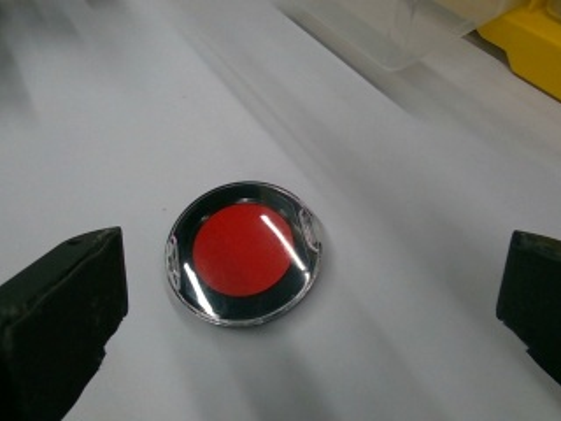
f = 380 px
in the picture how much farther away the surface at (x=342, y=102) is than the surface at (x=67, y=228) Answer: Approx. 2.8 centimetres.
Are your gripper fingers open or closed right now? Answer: They are open, with a wide gap between them.
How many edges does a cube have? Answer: Twelve edges
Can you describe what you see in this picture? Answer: A round, clear-rimmed object with a red circle on a black background lies on a white surface between two dark gripper fingers, with part of a clear container and something yellow at the top right.
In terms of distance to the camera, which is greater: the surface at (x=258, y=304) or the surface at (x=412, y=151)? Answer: The surface at (x=412, y=151).
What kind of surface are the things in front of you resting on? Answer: A smooth white surface, like a tabletop
